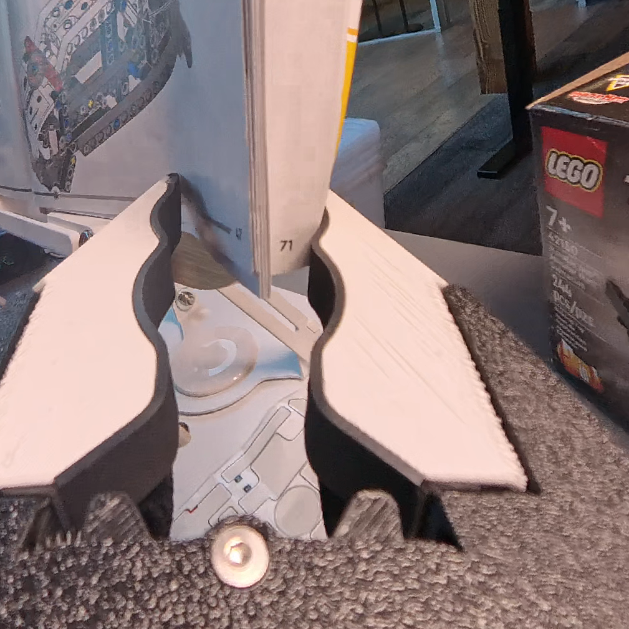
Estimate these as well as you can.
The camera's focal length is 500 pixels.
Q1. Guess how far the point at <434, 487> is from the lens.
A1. Approximately 2.7 inches

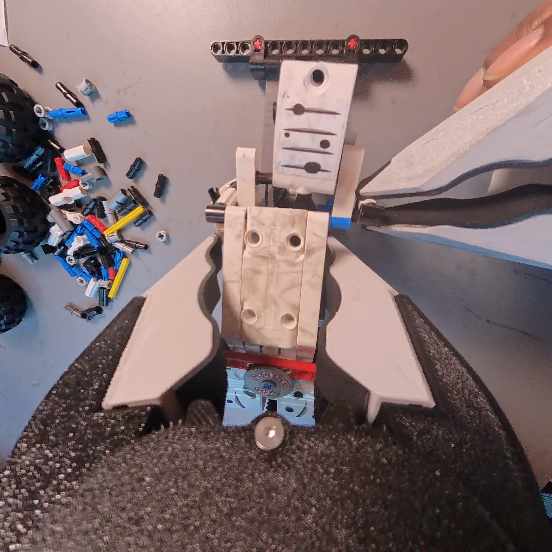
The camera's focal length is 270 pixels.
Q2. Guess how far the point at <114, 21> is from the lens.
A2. Approximately 6.0 inches

